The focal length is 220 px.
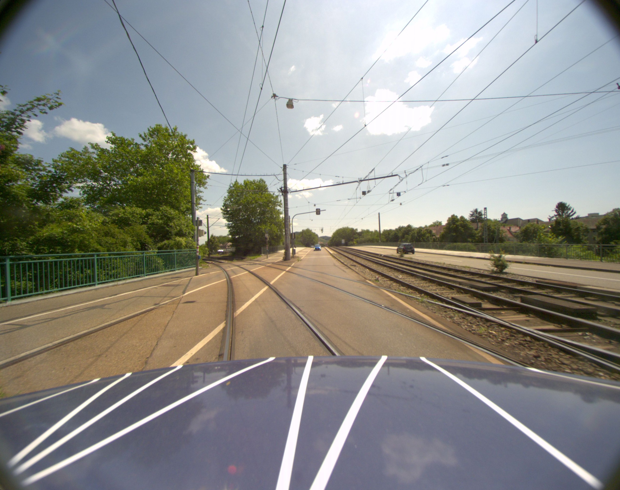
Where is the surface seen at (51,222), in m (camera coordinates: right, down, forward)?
(-8.29, -0.81, 6.94)

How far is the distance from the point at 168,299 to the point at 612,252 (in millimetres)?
26928

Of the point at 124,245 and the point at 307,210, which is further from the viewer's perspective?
the point at 307,210

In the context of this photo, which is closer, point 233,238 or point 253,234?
point 253,234

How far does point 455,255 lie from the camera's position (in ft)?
83.8

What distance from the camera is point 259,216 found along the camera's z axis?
43977mm

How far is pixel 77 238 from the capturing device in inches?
363

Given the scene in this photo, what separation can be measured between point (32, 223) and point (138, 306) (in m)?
4.59

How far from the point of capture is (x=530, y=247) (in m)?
21.8

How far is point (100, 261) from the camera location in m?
8.84

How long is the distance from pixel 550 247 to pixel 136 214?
34169 millimetres

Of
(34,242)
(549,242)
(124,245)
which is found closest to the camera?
(34,242)

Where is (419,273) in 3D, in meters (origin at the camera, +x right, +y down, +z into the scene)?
(5.93, 1.45, 11.92)

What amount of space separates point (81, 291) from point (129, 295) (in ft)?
6.55

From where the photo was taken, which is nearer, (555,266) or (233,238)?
(555,266)

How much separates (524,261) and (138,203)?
34.7 meters

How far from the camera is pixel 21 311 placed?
20.1 ft

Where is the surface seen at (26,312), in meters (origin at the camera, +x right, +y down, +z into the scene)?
(-7.78, 1.78, 5.95)

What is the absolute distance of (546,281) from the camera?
8.63 metres

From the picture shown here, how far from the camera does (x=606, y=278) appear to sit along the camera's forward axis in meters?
10.0

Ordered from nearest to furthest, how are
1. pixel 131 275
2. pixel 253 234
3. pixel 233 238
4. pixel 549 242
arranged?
1. pixel 131 275
2. pixel 549 242
3. pixel 253 234
4. pixel 233 238

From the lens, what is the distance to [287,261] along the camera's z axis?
2310 centimetres

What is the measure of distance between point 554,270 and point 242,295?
17.6 metres
